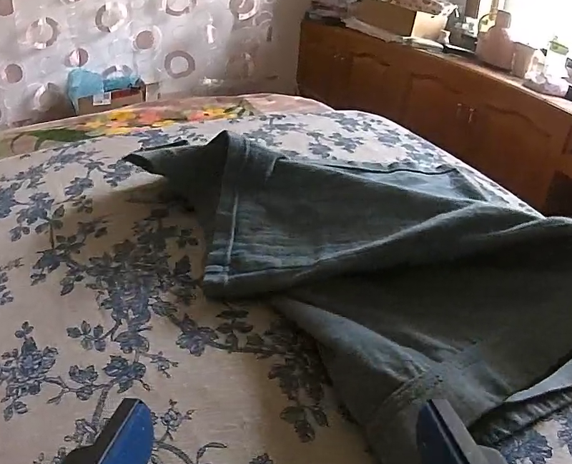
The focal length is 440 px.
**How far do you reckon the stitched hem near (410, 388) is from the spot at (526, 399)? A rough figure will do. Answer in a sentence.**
Going straight from the stitched hem near (410, 388) to the spot at (526, 399) covers 7 centimeters.

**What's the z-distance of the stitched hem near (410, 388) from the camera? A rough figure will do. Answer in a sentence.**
Looking through the camera, the stitched hem near (410, 388) is about 17 centimeters away.

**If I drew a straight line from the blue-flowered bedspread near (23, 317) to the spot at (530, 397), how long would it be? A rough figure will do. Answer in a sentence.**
The actual distance between the blue-flowered bedspread near (23, 317) and the spot at (530, 397) is close to 26 centimeters.

